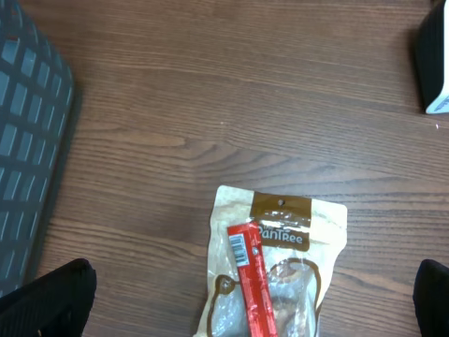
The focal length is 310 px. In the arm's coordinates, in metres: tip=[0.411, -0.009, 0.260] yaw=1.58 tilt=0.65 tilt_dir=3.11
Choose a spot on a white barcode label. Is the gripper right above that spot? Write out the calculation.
White barcode label: pixel (236, 239)
Where the gripper would land: (242, 244)
Gap right in the image ≈ -0.007 m
Gap up in the image ≈ 0.005 m
Image right, in the arm's axes = (cos(yaw), sin(yaw)) = (cos(1.58), sin(1.58)) = (-0.009, 1.000)
Image up, in the arm's axes = (-sin(yaw), cos(yaw)) = (-1.000, -0.009)
Move = gap right × image right + gap up × image up = -0.007 × (-0.009, 1.000) + 0.005 × (-1.000, -0.009) = (-0.005, -0.007) m
Target = tip + move = (0.411, -0.009) + (-0.005, -0.007) = (0.406, -0.016) m
Distance to move = √((-0.005)² + (-0.007)²) = 0.009 m
Lined up (within 0.02 m)? 0.009 < 0.02, so yes
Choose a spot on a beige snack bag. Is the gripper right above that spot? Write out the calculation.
Beige snack bag: pixel (302, 223)
Where the gripper would land: (242, 244)
Gap right in the image ≈ 0.068 m
Gap up in the image ≈ 0.023 m
Image right, in the arm's axes = (cos(yaw), sin(yaw)) = (cos(1.58), sin(1.58)) = (-0.009, 1.000)
Image up, in the arm's axes = (-sin(yaw), cos(yaw)) = (-1.000, -0.009)
Move = gap right × image right + gap up × image up = 0.068 × (-0.009, 1.000) + 0.023 × (-1.000, -0.009) = (-0.024, 0.068) m
Target = tip + move = (0.411, -0.009) + (-0.024, 0.068) = (0.387, 0.059) m
Distance to move = √((-0.024)² + 0.068²) = 0.072 m
Lined up (within 0.02 m)? 0.072 ≥ 0.02, so no
